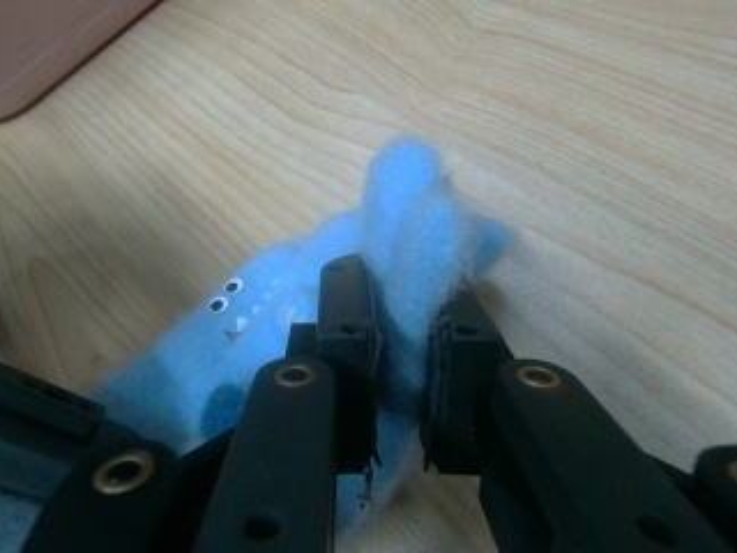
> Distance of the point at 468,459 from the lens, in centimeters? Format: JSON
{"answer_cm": 8.0}
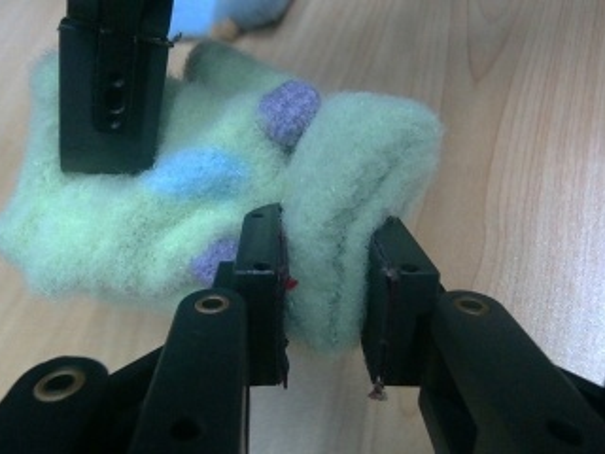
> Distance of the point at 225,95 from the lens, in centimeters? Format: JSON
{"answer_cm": 9.8}
